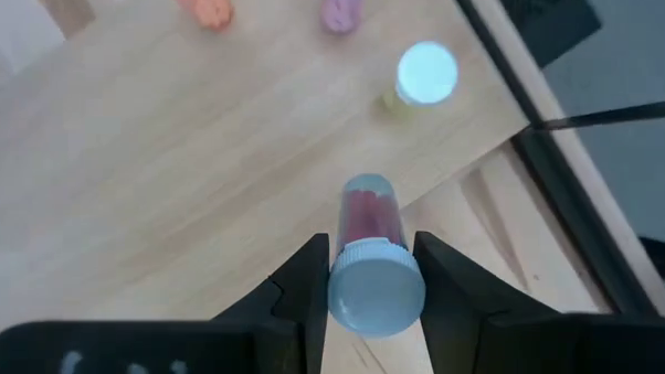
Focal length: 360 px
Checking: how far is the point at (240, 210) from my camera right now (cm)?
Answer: 22.3 centimeters
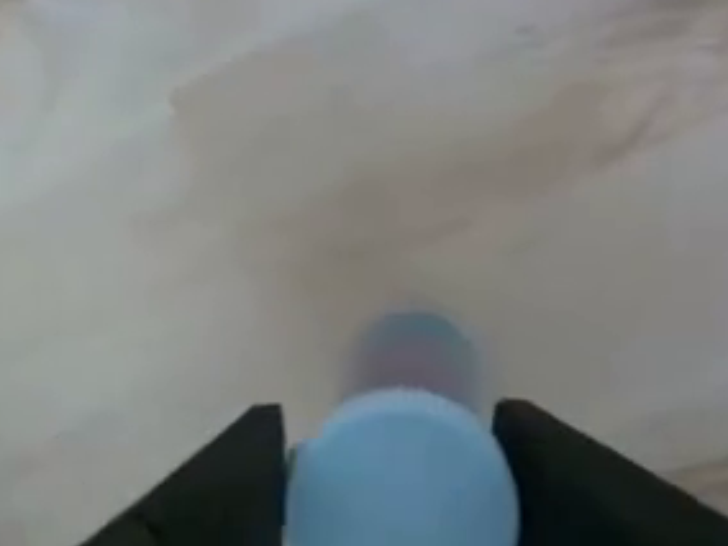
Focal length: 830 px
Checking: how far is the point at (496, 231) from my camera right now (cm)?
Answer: 14.7 centimeters
